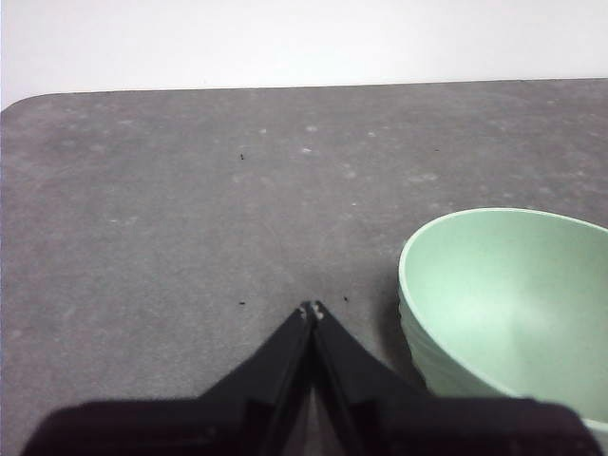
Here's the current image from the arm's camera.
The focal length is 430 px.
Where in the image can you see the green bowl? [503, 302]
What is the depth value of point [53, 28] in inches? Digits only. 26.2
